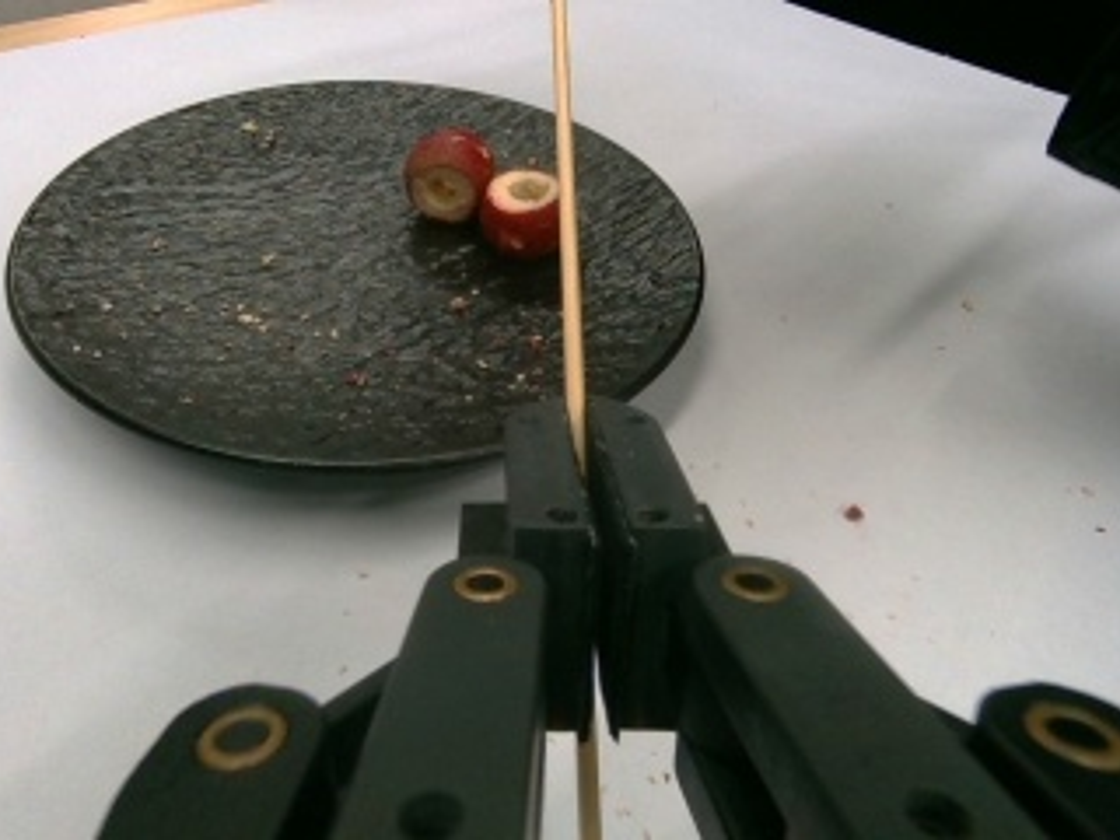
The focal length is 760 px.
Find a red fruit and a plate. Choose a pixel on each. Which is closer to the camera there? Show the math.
Red fruit: pixel (449, 166), depth ≈ 25.0 cm
Plate: pixel (302, 330), depth ≈ 22.1 cm
Depths: 22.1 < 25.0
Closer: plate
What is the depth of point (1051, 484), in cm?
21.3
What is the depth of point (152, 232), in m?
0.241
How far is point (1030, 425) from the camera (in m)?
0.230
